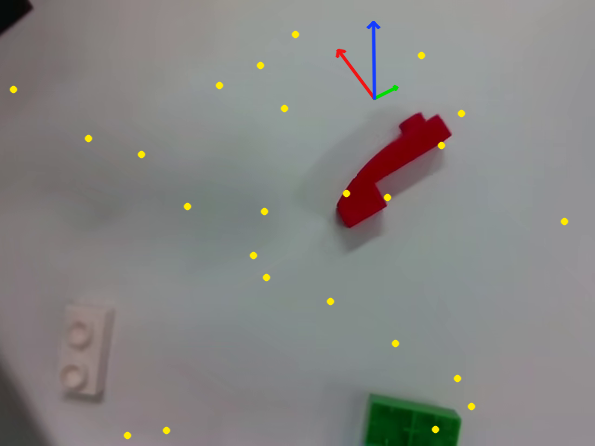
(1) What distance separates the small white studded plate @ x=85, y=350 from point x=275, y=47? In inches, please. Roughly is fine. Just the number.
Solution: 5
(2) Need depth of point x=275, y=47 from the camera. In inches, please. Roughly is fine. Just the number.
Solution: 8
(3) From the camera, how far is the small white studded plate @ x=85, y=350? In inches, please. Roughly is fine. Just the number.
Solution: 8
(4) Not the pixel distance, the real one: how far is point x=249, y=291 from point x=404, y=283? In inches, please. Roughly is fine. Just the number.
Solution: 2
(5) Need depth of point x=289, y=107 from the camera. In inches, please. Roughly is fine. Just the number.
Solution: 8
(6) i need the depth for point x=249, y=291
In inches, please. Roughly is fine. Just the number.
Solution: 8
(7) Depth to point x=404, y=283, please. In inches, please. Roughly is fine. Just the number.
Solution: 8
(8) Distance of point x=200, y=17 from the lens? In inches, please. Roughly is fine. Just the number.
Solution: 8
